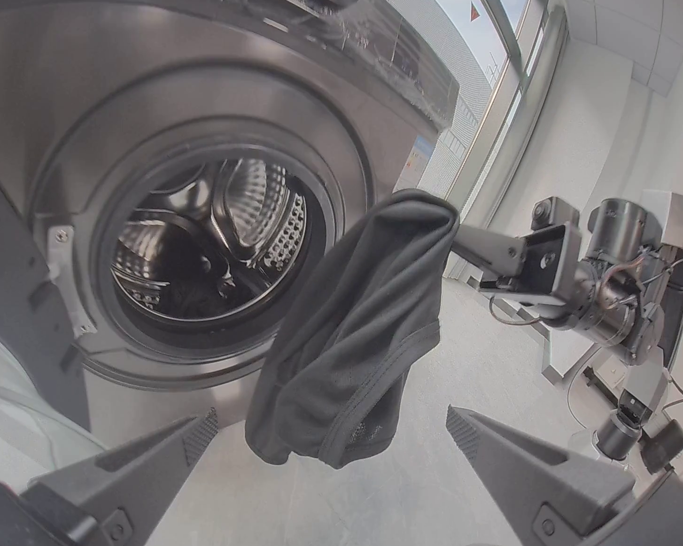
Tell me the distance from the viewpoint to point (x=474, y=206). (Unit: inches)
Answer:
~74.5 inches.
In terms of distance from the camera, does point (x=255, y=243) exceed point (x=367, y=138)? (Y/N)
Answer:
Y.
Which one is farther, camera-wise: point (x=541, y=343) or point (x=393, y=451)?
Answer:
Point (x=541, y=343).
